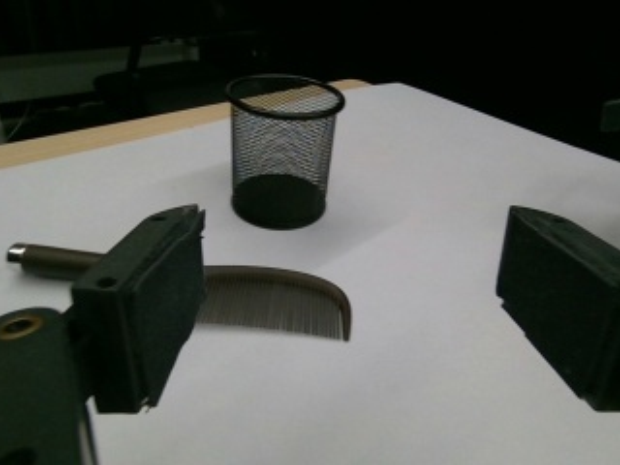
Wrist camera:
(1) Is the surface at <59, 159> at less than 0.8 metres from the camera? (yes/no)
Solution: yes
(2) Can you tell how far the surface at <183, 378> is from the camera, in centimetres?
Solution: approx. 22.7 centimetres
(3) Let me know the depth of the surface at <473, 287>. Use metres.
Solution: approx. 0.306 metres
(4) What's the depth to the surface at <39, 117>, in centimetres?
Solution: approx. 180.1 centimetres
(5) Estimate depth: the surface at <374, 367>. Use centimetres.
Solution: approx. 24.3 centimetres
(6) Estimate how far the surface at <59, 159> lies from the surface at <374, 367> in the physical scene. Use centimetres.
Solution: approx. 34.9 centimetres
